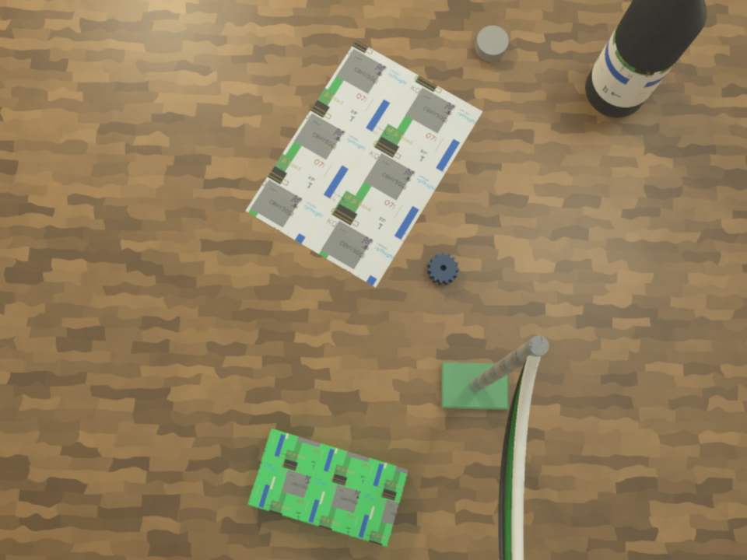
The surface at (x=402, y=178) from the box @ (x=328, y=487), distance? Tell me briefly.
Somewhere around 0.4 m.
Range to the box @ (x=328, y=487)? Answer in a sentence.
The box @ (x=328, y=487) sits about 1.2 m away.
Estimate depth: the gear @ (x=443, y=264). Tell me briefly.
Roughly 1.2 m.
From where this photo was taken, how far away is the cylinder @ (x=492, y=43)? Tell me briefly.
Estimated at 1.3 m.
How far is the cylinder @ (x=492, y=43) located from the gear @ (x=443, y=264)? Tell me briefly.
Close to 0.3 m.
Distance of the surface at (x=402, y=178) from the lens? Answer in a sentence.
It's 1.3 m away.
